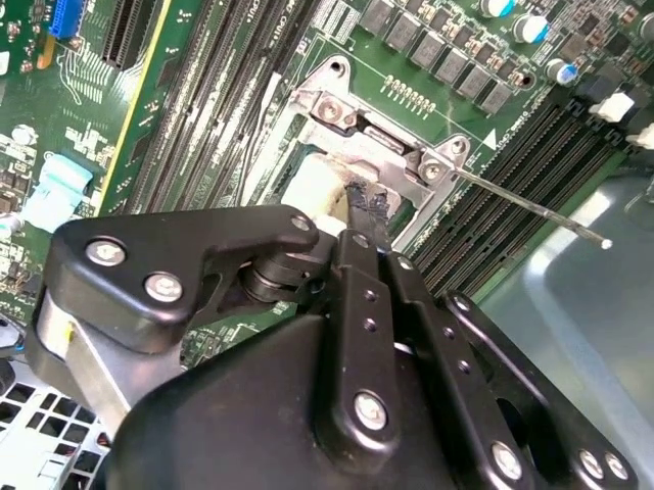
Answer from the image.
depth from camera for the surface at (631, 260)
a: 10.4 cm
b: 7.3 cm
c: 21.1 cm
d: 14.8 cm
d
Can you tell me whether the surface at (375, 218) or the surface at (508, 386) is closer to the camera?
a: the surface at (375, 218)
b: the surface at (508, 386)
b
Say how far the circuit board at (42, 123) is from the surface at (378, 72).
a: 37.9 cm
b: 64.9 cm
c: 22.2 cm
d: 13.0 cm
d
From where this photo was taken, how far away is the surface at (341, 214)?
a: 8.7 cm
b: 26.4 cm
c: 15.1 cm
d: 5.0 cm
c
